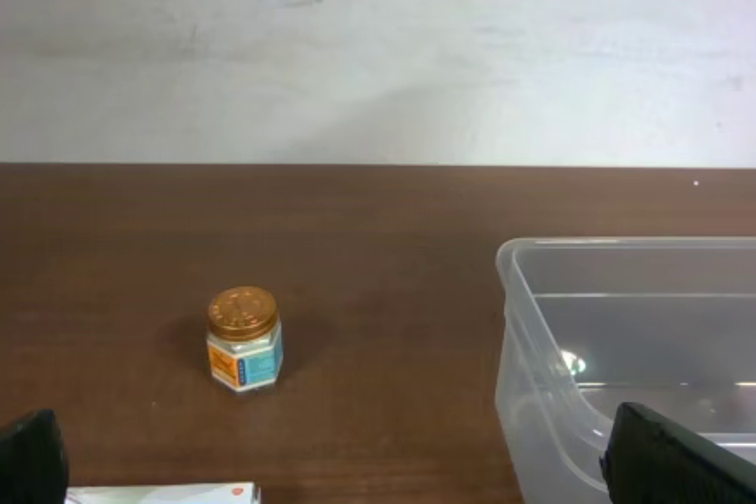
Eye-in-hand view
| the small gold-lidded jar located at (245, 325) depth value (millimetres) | 318 |
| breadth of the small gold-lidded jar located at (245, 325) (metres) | 0.043 |
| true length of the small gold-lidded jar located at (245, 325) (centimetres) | 6.1 |
